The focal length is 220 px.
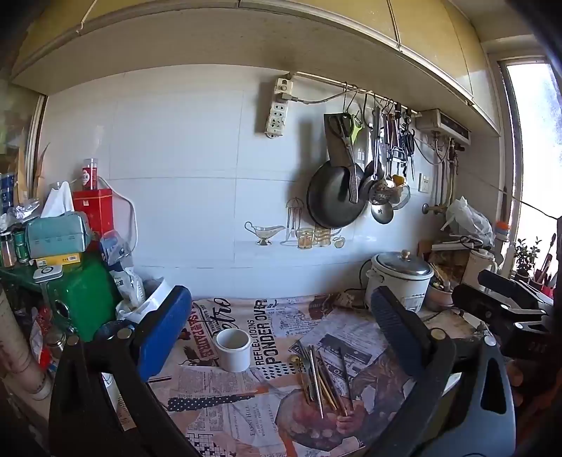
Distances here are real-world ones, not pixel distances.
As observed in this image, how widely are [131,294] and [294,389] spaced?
18.87 inches

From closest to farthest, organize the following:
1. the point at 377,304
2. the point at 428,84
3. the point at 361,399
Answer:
1. the point at 377,304
2. the point at 361,399
3. the point at 428,84

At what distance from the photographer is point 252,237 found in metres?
0.696

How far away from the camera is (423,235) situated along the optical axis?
915 mm

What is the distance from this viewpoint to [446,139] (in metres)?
0.734

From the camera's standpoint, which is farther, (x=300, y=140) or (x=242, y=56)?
(x=300, y=140)

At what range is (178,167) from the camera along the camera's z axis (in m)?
0.588

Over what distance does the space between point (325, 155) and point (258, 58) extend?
0.397 m

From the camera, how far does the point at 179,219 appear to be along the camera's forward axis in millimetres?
623

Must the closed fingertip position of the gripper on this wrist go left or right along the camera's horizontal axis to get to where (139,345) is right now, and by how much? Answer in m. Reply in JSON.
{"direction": "left", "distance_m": 0.057}

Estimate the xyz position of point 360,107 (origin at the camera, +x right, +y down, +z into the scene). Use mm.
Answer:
(296, -449, 685)

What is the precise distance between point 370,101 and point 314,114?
9.35 inches

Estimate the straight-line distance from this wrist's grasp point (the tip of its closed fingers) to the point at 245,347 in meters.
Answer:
0.406

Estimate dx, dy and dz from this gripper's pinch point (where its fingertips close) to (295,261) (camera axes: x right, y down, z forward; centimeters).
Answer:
(4.9, 8.8, 62.5)

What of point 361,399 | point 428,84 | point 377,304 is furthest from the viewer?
point 428,84

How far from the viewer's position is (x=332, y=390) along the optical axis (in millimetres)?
402

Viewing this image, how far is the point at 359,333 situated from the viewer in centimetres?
63.1

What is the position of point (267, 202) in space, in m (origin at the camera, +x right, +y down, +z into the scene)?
(-0.045, -0.076, 0.683)

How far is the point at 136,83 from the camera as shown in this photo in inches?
18.77

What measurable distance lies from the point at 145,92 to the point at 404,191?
98.0 cm

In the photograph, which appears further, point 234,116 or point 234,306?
point 234,306

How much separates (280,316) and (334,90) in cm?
83.1

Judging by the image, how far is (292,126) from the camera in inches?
25.45

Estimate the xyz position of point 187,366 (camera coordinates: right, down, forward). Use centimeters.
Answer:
(-24.5, 36.6, 43.7)

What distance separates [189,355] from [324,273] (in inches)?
21.78

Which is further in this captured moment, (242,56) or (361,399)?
(242,56)

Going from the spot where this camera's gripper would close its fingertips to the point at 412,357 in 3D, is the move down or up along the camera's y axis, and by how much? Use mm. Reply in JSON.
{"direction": "down", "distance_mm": 19}
